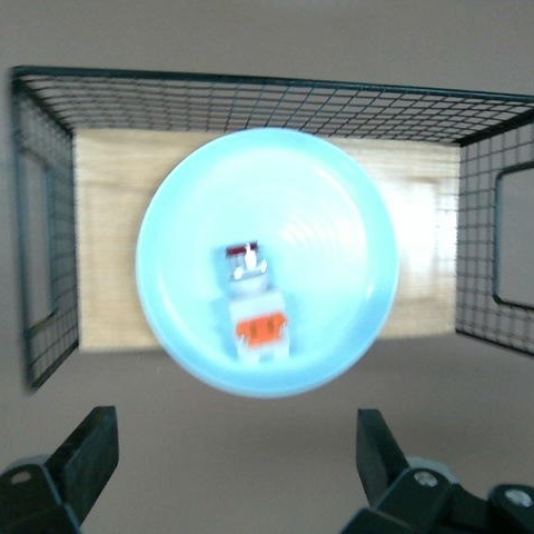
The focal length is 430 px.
Q1. Checking: how far is the plate at (327, 246) from the button at (251, 302) in mm? Format: JSON
A1. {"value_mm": 75}

Q2. What's the actual width across the plate in mm? Format: JSON
A2. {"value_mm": 183}

